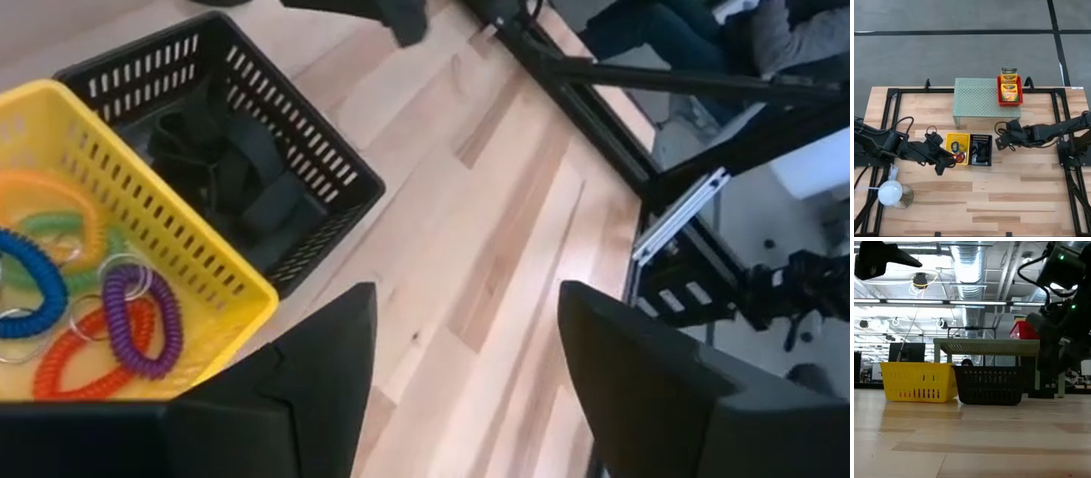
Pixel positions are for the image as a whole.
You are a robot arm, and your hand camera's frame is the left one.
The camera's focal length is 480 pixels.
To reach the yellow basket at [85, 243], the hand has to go left.
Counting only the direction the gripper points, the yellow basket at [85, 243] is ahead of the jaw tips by 13 cm.
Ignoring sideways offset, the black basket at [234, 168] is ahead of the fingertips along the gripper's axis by 19 cm.
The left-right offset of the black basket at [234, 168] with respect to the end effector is 13 cm left.
